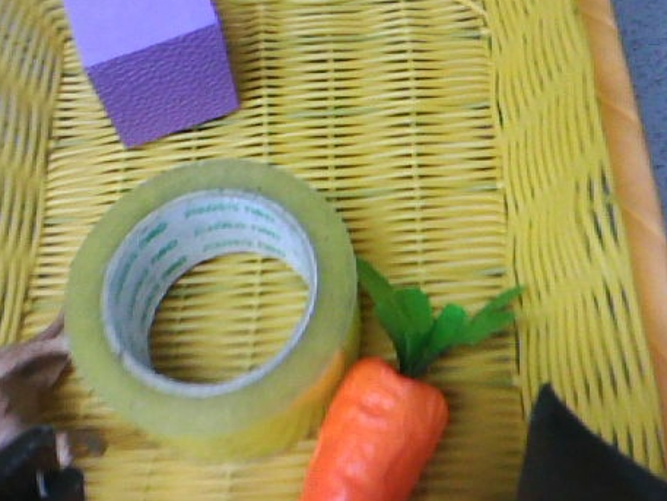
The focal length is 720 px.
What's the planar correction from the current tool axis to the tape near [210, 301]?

left: 3.7cm, down: 5.4cm

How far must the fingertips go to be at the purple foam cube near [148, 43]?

23.3cm

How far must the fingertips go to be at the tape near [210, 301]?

21.3cm

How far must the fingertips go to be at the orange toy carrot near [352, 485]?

13.5cm

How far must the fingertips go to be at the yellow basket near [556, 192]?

20.5cm

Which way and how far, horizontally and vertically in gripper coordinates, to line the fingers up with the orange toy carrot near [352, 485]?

right: 2.0cm, down: 8.1cm

